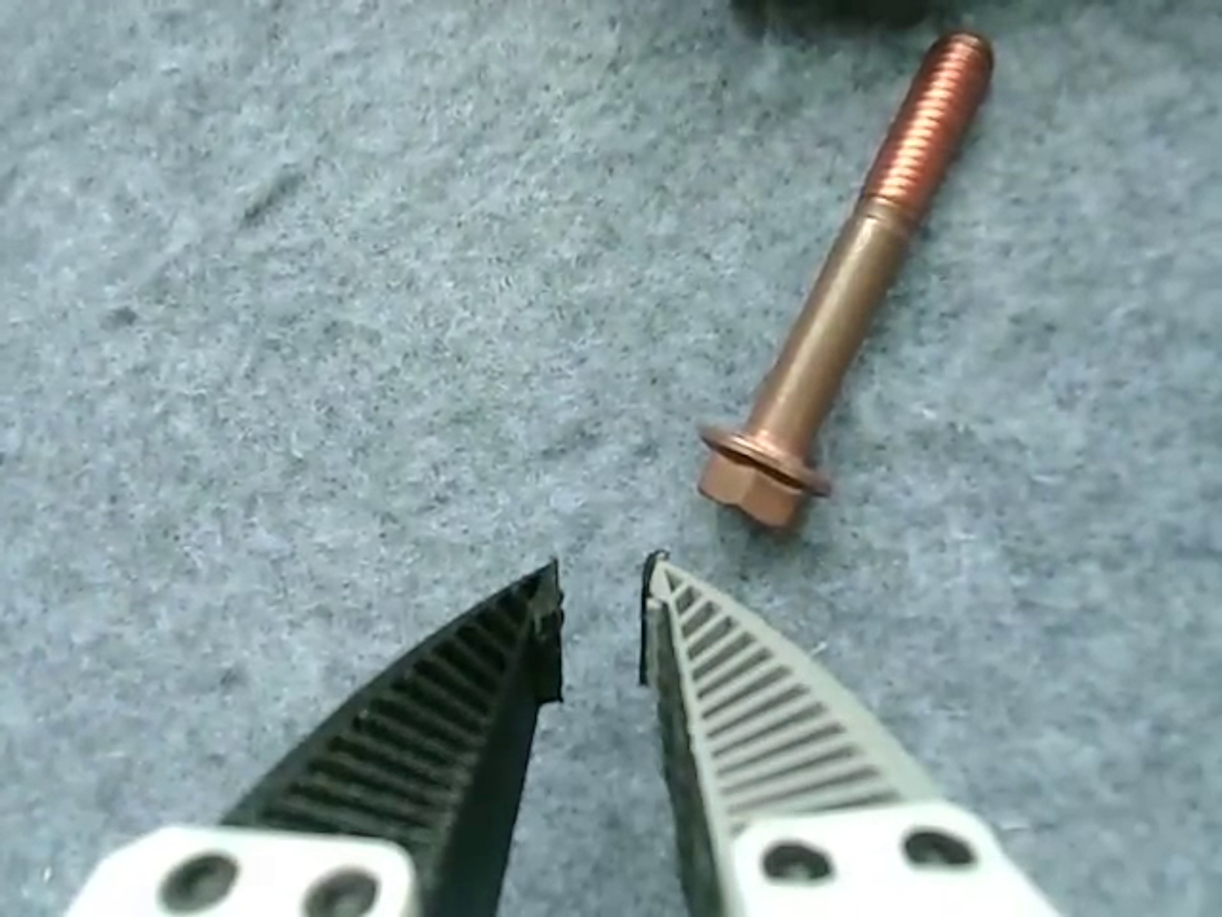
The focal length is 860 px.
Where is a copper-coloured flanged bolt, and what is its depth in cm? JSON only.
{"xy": [835, 316], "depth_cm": 12.1}
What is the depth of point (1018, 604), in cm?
12.2
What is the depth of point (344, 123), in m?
0.155
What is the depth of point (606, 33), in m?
0.141
